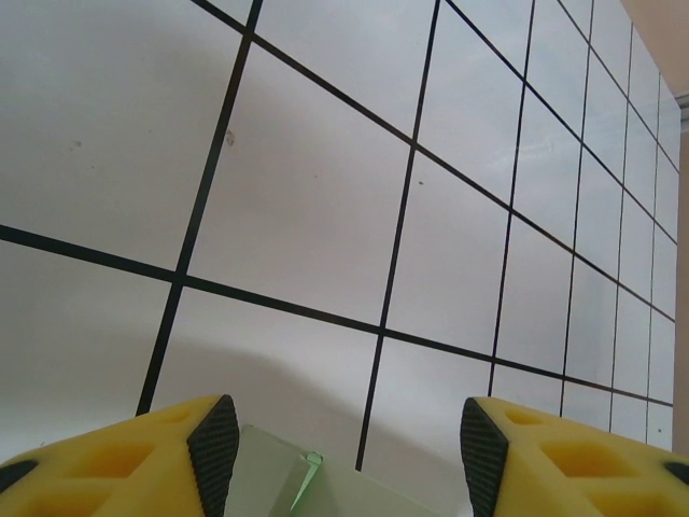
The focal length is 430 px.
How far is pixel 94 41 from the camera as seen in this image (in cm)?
13.3

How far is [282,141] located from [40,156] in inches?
3.33

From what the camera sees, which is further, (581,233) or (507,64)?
(581,233)

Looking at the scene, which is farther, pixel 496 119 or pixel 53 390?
pixel 496 119

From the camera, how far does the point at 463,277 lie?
9.78 inches

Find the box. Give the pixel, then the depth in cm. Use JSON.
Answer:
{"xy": [285, 478], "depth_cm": 13.1}

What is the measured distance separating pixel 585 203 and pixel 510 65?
14.3 cm

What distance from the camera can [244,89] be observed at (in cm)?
16.5

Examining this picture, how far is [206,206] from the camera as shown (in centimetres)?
15.4

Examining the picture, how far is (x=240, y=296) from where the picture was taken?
0.527 ft

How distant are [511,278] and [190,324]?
214 mm

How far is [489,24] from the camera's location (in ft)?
0.92

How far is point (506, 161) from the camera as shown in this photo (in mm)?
285

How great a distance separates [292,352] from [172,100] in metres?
0.10

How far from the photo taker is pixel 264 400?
6.49 inches

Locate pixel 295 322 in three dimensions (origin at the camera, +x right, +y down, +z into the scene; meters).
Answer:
(-0.019, 0.025, 0.175)

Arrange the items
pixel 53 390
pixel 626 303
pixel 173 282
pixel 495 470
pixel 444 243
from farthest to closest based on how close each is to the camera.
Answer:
pixel 626 303
pixel 444 243
pixel 173 282
pixel 53 390
pixel 495 470

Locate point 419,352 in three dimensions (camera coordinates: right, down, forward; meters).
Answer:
(0.040, 0.048, 0.222)
